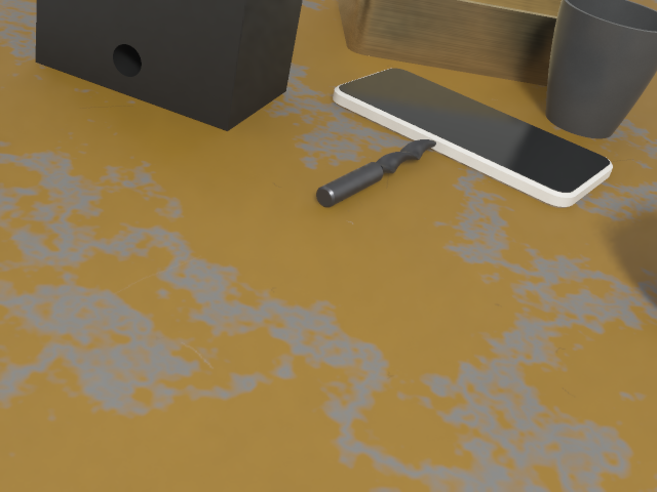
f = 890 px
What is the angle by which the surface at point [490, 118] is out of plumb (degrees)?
90

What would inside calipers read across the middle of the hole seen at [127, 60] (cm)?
1.6

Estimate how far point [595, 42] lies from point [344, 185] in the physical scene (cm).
18.2

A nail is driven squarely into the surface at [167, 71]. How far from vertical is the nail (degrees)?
90

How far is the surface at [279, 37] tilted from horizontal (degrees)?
90

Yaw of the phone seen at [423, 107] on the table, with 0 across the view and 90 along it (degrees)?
37

